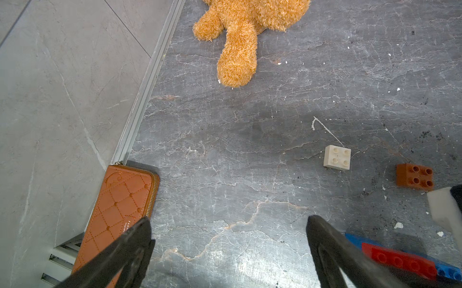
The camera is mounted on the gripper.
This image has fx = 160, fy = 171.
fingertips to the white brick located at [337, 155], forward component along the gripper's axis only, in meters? Something like 0.157 meters.
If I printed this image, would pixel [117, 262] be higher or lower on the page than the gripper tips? In the image, pixel [117, 262] appears lower than the gripper tips.
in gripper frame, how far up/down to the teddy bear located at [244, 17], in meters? The up/down move of the end effector in its own frame that lines it up with the teddy bear located at [244, 17] is 0.141 meters up.
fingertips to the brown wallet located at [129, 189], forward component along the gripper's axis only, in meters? Something like 0.152 meters.
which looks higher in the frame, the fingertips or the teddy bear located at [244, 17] The teddy bear located at [244, 17] is higher in the frame.
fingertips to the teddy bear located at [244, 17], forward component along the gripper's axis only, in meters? Something like 0.302 meters.
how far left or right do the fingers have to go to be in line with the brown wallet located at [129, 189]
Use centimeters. Roughly 17.8 centimeters left for the brown wallet located at [129, 189].
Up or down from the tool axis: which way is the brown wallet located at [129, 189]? In the gripper frame, pointing straight at the brown wallet located at [129, 189] requires the gripper to move down.
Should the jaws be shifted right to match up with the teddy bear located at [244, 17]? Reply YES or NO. YES
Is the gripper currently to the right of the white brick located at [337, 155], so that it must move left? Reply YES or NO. NO
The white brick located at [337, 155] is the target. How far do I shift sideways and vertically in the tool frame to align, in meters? To center the white brick located at [337, 155] on the tool axis, the gripper moves 0.172 meters right and 0.052 meters down.
